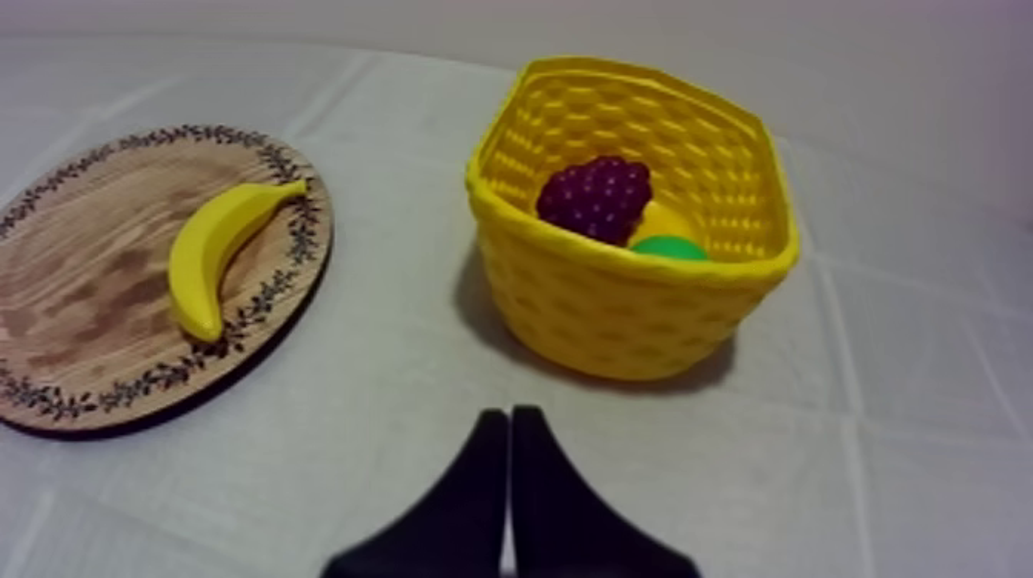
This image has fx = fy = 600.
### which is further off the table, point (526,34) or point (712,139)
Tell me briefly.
It's point (712,139).

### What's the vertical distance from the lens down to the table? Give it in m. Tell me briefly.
It's 0.266 metres up.

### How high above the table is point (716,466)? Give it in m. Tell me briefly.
It's 0.000 metres up.

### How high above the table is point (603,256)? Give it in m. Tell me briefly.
It's 0.102 metres up.

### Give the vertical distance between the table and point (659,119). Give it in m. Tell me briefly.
Its height is 0.069 metres.

